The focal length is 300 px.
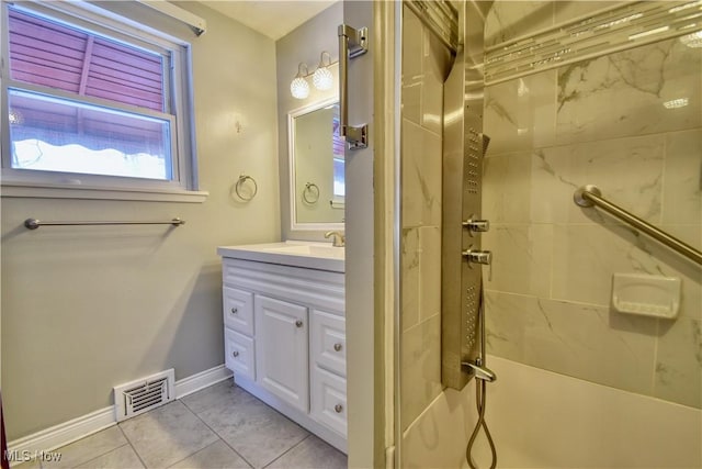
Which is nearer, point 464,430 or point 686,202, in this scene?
point 686,202

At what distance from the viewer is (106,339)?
153 cm

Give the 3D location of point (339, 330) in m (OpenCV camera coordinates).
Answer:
(-0.05, 0.39, 1.22)

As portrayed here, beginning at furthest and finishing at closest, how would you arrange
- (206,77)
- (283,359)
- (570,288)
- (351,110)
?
1. (206,77)
2. (283,359)
3. (570,288)
4. (351,110)

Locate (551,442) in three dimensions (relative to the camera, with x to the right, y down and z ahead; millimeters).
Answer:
(745, 771, 1101)

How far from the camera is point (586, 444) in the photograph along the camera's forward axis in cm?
103

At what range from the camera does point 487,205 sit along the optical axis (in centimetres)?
121

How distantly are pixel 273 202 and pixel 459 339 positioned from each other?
1724mm

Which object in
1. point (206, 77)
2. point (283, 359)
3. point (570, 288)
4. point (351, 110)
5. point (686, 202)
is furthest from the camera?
point (206, 77)

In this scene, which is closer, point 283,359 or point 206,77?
point 283,359

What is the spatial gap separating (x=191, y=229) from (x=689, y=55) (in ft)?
7.35

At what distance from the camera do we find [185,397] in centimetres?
177

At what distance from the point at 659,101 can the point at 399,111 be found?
857mm

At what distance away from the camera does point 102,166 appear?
1560mm

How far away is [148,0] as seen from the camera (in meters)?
1.55

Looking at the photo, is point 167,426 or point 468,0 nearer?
point 468,0

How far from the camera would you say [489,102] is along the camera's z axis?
1.18m

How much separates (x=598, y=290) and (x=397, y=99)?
0.95m

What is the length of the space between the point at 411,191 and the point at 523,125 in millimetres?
697

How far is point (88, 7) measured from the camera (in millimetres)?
1474

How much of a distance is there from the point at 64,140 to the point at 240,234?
1002mm

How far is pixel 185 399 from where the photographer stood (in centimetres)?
175

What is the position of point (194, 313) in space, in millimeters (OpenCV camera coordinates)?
(-983, 497, 1861)
